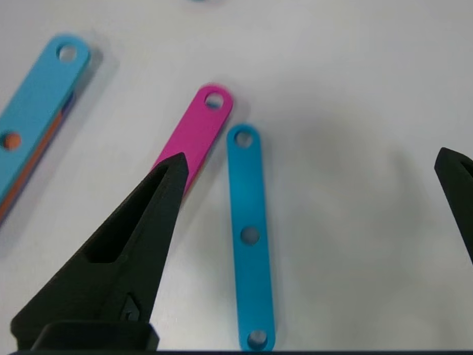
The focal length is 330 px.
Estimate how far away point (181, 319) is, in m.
0.16
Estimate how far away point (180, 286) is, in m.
0.16
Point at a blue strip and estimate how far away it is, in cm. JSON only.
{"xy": [248, 206], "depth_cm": 16.9}
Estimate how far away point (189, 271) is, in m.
0.17
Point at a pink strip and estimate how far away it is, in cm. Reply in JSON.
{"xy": [201, 125], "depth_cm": 16.8}
